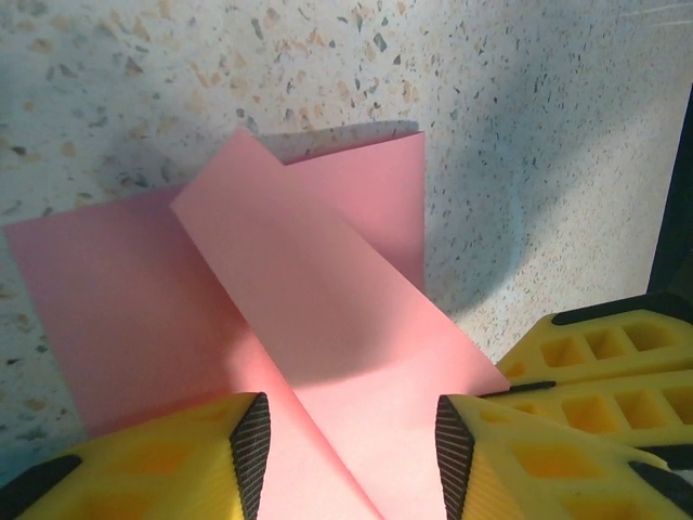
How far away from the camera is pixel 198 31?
7.2 centimetres

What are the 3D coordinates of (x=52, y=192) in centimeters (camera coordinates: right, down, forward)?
(-4.4, -1.0, 6.2)

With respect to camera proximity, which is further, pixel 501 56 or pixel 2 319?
pixel 501 56

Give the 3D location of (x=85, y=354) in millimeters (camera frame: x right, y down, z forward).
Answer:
(-44, 16, 70)

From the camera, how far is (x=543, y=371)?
12.1cm

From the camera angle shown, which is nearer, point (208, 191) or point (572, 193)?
point (208, 191)

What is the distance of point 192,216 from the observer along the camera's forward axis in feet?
0.257

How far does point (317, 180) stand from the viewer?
98mm

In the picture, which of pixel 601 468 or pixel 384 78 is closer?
pixel 601 468

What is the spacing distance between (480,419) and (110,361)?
0.219 feet

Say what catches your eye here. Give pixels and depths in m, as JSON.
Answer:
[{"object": "plane", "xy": [303, 282], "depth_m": 0.094}]

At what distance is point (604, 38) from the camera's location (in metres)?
0.216

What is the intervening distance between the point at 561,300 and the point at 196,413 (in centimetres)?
25.1

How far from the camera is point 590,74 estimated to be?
213 mm

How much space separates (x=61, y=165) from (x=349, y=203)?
0.206 ft

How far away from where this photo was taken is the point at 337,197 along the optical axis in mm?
104

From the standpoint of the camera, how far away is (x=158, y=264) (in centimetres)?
7.6

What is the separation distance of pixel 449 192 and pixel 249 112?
0.080 meters
